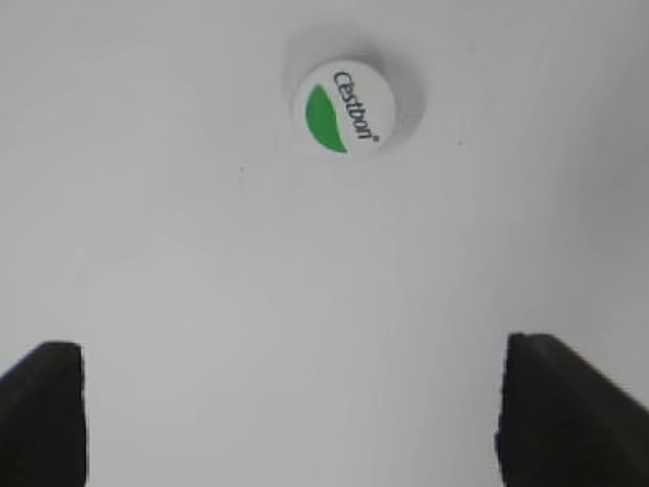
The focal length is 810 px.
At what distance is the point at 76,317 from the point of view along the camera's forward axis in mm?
255

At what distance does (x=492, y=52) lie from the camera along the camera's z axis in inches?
9.16

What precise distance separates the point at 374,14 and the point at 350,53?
13mm

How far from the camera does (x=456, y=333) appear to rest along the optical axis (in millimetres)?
255

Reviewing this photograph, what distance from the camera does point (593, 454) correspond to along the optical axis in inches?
3.59

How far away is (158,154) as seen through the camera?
241 millimetres

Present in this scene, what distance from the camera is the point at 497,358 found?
25.6 centimetres

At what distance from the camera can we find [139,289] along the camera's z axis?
0.25 m

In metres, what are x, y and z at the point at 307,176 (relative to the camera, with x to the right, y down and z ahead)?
(-0.005, -0.020, 0.242)

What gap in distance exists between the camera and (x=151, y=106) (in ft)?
0.78

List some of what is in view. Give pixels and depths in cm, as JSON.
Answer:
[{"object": "cap", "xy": [346, 108], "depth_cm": 22.6}]

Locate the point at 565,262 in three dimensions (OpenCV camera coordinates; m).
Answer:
(0.073, 0.006, 0.248)

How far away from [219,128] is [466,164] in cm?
7.4

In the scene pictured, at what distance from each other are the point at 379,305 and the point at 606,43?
100 mm

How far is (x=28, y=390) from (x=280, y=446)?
0.17 m

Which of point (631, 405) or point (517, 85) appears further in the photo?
point (517, 85)

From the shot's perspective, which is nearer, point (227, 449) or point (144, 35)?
point (144, 35)
